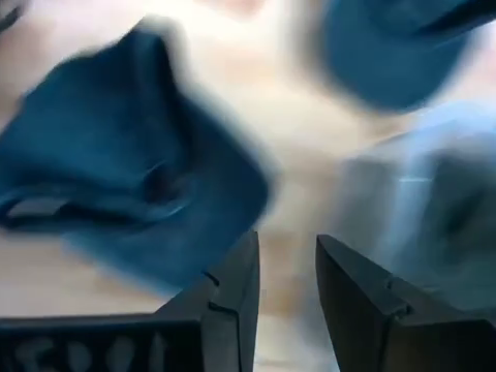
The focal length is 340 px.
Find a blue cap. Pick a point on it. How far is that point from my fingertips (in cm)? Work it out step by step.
Where the fingertips would meet: at (292, 248), depth ≈ 11.0 cm
Blue cap: at (119, 177), depth ≈ 27.8 cm
Forward = object depth − fingertip depth = 27.8 − 11.0 = 16.8 cm
Right of the fingertips ≈ -12.8 cm
Down from the fingertips ≈ -3.0 cm
Straight-line distance = √(forward² + right² + down²) = √(16.8² + (-12.8)² + (-3.0)²) = 21.3 cm
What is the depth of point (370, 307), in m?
0.07
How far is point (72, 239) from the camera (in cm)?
27.0
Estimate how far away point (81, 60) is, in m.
0.27
